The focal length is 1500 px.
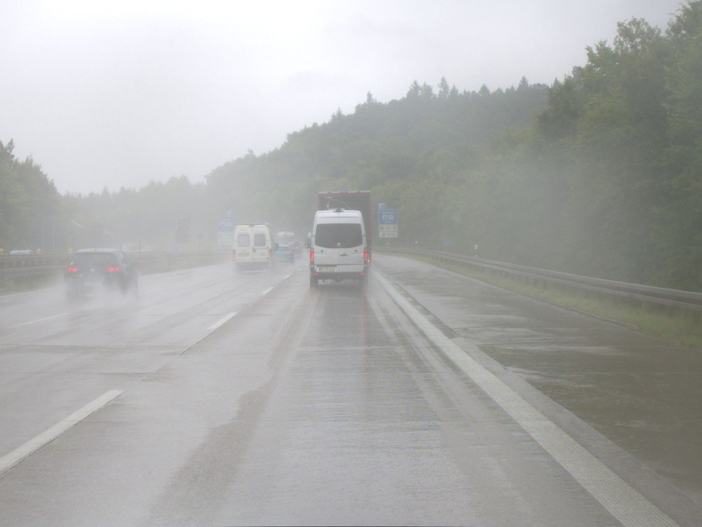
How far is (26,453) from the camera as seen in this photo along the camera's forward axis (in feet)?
36.0

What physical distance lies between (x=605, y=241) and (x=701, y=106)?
585 inches

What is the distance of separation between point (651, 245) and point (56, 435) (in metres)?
39.8

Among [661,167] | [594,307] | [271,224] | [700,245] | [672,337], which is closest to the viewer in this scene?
[672,337]

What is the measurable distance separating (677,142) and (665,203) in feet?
17.0

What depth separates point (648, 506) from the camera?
874cm

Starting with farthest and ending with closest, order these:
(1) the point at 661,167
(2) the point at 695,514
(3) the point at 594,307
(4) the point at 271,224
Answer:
(4) the point at 271,224 → (1) the point at 661,167 → (3) the point at 594,307 → (2) the point at 695,514

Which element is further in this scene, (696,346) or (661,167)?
(661,167)

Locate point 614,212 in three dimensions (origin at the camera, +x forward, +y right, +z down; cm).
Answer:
(6049, 1056, -204)

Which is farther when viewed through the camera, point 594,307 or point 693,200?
point 693,200

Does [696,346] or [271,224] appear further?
[271,224]

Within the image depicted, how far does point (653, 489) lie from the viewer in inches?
370

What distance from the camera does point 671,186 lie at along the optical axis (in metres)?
46.4

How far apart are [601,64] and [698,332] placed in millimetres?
48273

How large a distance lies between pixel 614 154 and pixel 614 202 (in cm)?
318

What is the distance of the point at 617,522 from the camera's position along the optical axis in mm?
8398

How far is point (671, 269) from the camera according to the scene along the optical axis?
47400mm

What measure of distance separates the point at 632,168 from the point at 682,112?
28.1ft

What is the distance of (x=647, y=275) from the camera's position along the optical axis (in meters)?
46.9

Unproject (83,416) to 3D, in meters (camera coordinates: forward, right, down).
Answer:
(13.19, -2.35, 1.34)

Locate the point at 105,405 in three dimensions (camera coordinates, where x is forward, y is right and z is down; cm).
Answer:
(1427, -233, 134)

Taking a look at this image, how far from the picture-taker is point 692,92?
39605mm

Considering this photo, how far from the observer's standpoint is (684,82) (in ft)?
143
